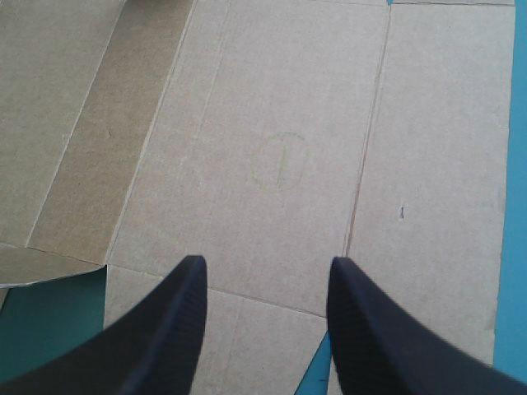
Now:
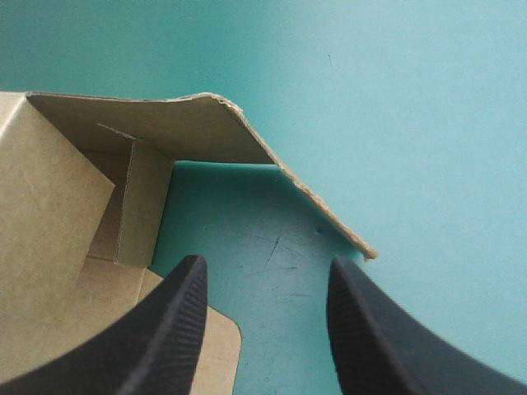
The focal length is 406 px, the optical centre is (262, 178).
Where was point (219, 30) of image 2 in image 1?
out of view
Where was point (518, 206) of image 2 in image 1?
out of view
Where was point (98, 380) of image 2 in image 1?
on the gripper
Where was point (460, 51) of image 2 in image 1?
out of view
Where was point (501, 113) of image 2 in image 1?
out of view
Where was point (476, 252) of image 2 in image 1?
out of view
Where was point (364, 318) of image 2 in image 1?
on the gripper
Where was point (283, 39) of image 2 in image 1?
out of view
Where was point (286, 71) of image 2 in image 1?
out of view
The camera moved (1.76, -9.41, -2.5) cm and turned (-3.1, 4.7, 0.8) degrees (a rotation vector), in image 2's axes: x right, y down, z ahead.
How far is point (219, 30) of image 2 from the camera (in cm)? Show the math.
Match in image 1: out of view, so can't triangulate
Depth by eye ≈ 42.6 cm
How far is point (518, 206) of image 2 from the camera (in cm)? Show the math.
Match in image 1: out of view, so can't triangulate
Depth by eye ≈ 33.5 cm
